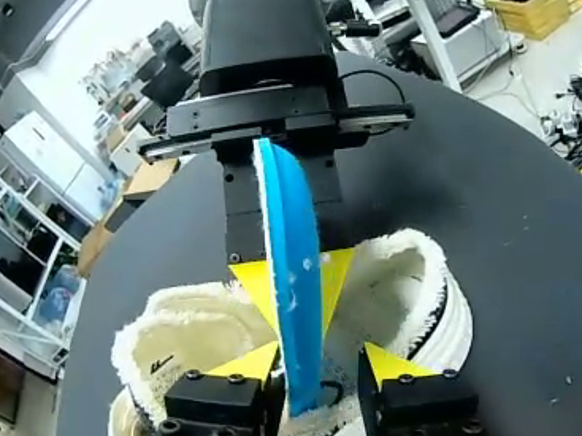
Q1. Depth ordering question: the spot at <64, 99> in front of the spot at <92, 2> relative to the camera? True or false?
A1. False.

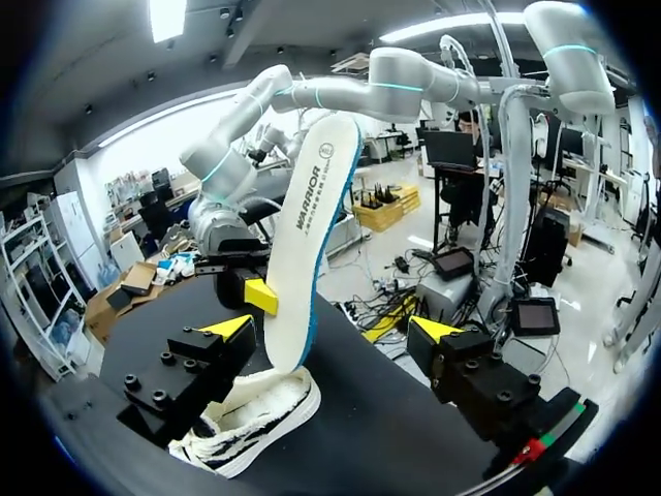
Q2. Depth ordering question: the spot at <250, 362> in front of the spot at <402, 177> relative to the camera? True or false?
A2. True.

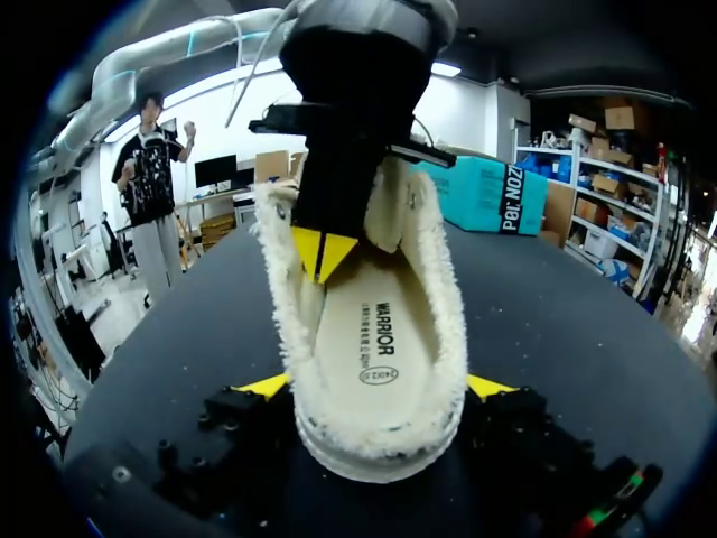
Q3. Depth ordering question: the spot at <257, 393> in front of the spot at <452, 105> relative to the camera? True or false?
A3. True.

